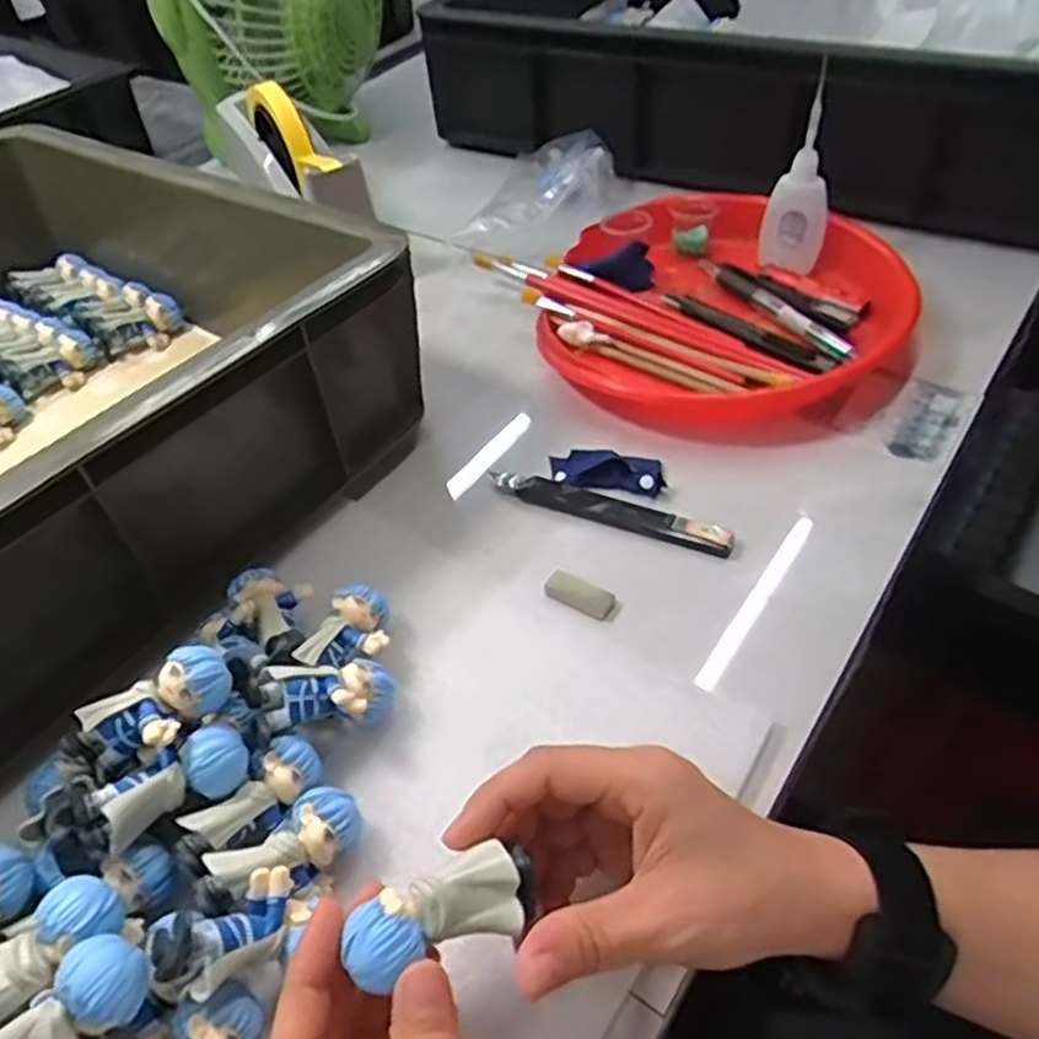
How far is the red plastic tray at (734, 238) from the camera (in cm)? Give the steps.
Opposite edges: (536, 318), (916, 361)
True size ≈ 26.1 cm
Size in the image = √((916 − 536)² + (361 − 318)²) = 382 px
Focal length ≈ 800 px
Distance from the camera = focal length × true size ÷ size in the image = 800 × 26.1 ÷ 382 = 54.7 cm
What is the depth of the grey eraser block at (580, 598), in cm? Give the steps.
Opposite edges: (547, 578), (615, 610)
True size ≈ 3.8 cm
Size in the image = √((615 − 547)² + (610 − 578)²) = 75 px
Distance from the camera = focal length × true size ÷ size in the image = 800 × 3.8 ÷ 75 = 40.5 cm
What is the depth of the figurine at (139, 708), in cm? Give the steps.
Opposite edges: (69, 755), (224, 658)
True size ≈ 7.2 cm
Size in the image = √((224 − 69)² + (755 − 658)²) = 183 px
Distance from the camera = focal length × true size ÷ size in the image = 800 × 7.2 ÷ 183 = 31.5 cm
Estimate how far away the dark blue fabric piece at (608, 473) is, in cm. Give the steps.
Opposite edges: (549, 463), (666, 480)
True size ≈ 6.7 cm
Size in the image = √((666 − 549)² + (480 − 463)²) = 118 px
Distance from the camera = focal length × true size ÷ size in the image = 800 × 6.7 ÷ 118 = 45.4 cm
